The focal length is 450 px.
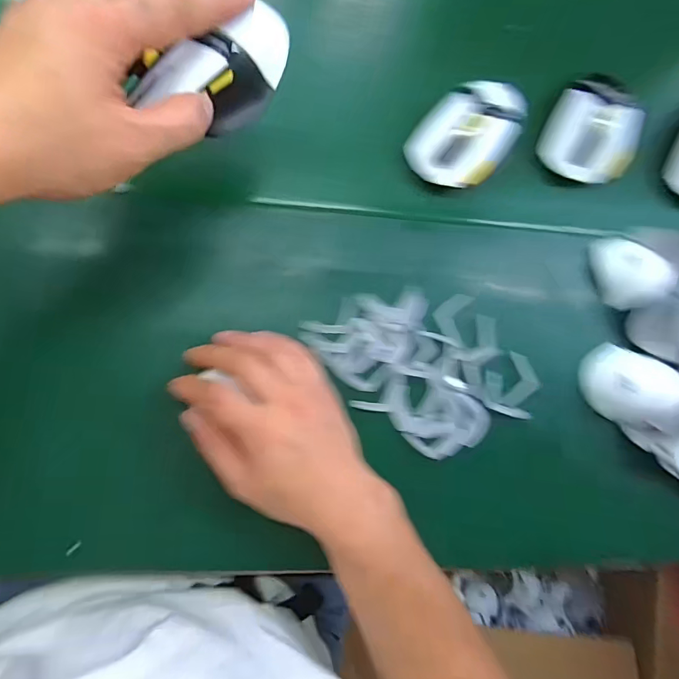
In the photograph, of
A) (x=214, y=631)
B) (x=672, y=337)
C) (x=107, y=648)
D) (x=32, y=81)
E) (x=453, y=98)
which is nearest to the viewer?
(x=32, y=81)

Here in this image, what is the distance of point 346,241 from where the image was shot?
1.343 ft

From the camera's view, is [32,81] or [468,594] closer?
[32,81]

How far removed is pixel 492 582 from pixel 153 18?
92.0cm

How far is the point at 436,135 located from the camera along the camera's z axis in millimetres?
399

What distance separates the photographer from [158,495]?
44.1 cm

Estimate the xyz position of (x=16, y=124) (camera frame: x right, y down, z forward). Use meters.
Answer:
(-0.137, -0.091, 0.179)

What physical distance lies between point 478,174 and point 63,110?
0.325 m

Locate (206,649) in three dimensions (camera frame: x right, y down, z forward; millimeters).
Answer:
(-102, 236, 344)

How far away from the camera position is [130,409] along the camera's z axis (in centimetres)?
43.6

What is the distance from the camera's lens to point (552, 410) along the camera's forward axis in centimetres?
48.8

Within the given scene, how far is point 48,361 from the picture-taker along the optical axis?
0.390 meters

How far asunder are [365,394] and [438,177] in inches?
7.84

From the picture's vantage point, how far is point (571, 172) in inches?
16.89

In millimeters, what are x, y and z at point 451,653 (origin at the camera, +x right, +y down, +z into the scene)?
(81, 232, 350)

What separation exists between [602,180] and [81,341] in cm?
50.4

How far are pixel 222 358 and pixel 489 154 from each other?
28.3 centimetres

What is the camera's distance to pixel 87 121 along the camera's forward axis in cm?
19.6

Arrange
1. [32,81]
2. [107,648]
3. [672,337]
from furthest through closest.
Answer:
1. [672,337]
2. [107,648]
3. [32,81]

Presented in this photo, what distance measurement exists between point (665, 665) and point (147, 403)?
1459 millimetres

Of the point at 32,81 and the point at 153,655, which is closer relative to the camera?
the point at 32,81

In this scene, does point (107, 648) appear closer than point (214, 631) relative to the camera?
Yes

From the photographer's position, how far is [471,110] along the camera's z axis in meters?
0.394
